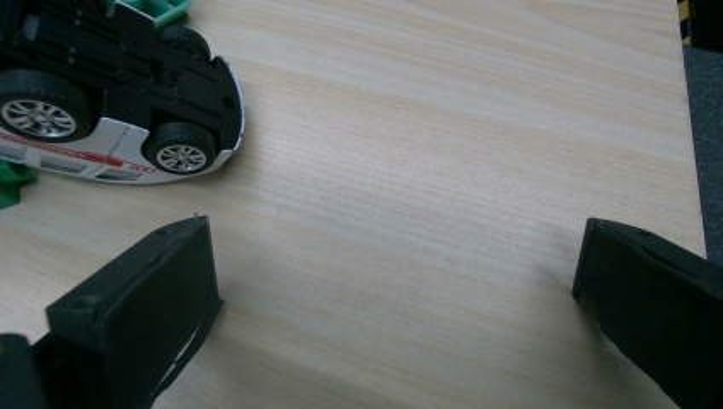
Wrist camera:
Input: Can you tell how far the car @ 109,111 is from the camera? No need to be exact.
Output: 8 cm.
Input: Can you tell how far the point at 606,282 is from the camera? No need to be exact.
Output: 8 cm.
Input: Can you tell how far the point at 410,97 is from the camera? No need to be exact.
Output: 13 cm.
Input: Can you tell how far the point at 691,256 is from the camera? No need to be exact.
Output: 7 cm.
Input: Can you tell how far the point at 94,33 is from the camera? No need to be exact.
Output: 9 cm.
